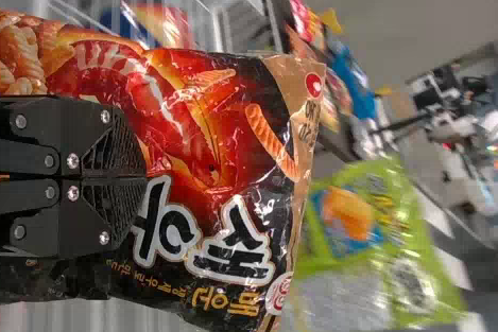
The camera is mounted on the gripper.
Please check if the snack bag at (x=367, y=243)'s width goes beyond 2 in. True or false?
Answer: true
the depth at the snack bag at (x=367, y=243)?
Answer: around 36.6 cm
